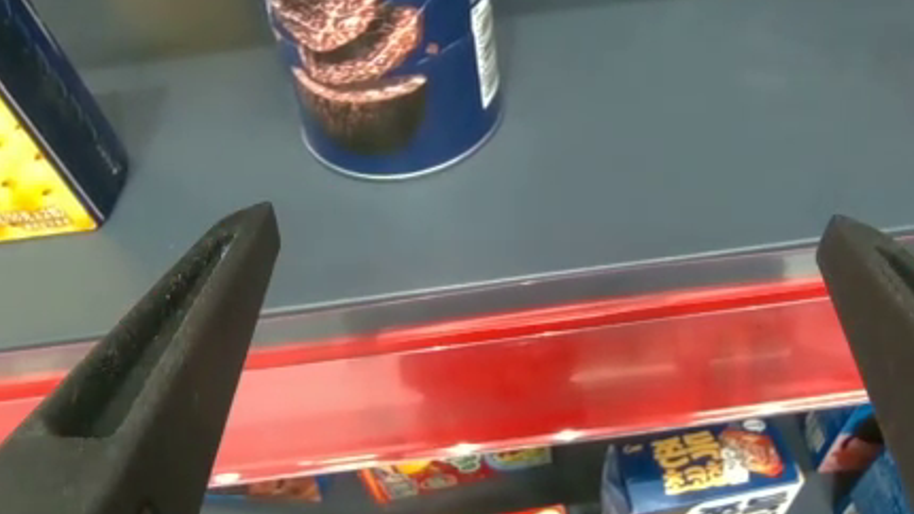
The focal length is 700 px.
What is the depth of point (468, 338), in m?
0.182
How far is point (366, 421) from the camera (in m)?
0.192
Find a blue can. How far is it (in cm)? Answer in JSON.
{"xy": [390, 32], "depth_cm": 17.9}
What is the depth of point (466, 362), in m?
0.185
